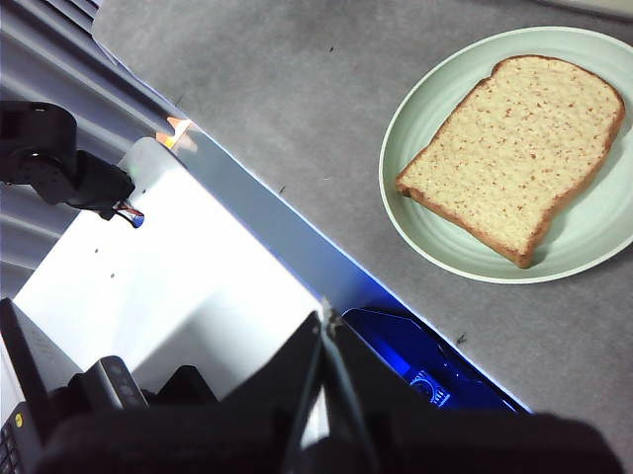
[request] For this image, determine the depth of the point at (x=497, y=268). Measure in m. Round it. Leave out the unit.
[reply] 0.32
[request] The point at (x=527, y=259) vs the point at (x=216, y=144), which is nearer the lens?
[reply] point at (x=527, y=259)
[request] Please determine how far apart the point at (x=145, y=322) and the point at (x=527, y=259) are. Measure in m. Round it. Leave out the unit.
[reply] 0.38
